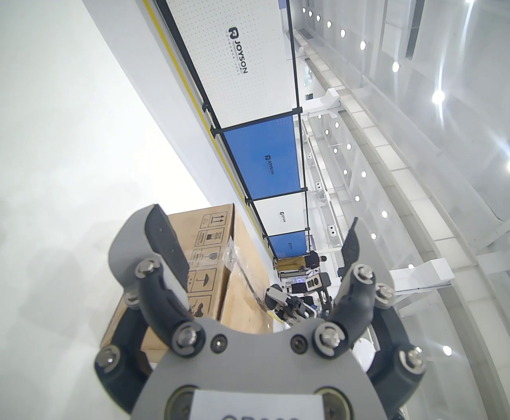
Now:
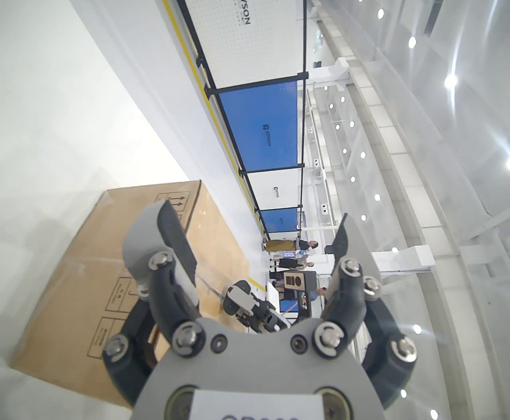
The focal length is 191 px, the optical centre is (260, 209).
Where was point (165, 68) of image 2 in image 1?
[177, 116]
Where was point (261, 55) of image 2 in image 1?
[259, 97]
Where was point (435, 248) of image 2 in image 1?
[452, 260]
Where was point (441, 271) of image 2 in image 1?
[462, 284]
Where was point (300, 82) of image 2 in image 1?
[295, 115]
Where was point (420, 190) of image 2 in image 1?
[426, 203]
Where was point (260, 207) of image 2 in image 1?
[268, 233]
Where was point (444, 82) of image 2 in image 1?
[432, 99]
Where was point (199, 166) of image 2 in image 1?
[209, 197]
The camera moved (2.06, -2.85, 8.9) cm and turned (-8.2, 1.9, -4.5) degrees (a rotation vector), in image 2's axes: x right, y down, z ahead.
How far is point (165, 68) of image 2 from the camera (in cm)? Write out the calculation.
In image 1: (177, 116)
Lens distortion: too large to triangulate
Estimated depth ≈ 137.5 cm
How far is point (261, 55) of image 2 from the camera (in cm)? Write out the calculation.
In image 1: (259, 97)
Lens distortion: too large to triangulate
Estimated depth ≈ 184.9 cm
